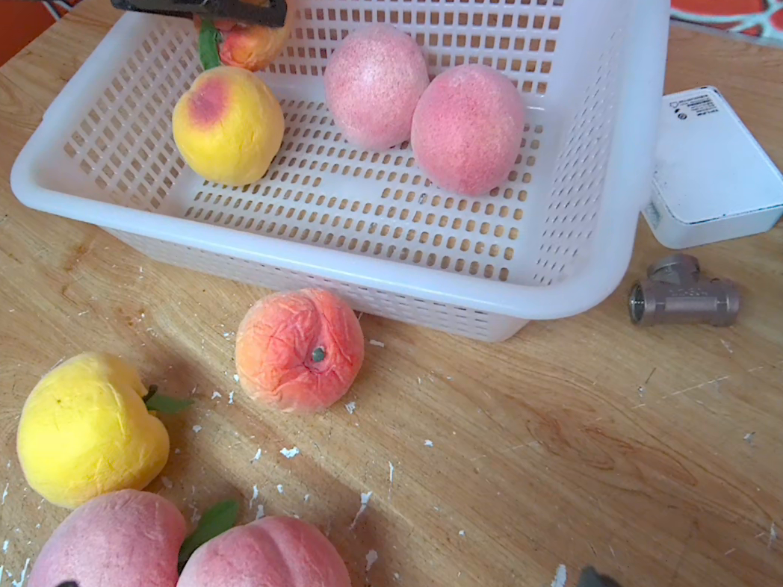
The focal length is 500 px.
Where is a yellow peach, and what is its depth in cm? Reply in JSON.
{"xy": [228, 128], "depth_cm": 35.9}
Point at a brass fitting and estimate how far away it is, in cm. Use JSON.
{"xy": [682, 293], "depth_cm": 27.7}
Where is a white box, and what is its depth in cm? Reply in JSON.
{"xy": [714, 168], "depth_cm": 31.3}
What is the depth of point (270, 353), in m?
0.260
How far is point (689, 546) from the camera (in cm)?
24.0
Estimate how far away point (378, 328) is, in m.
0.332
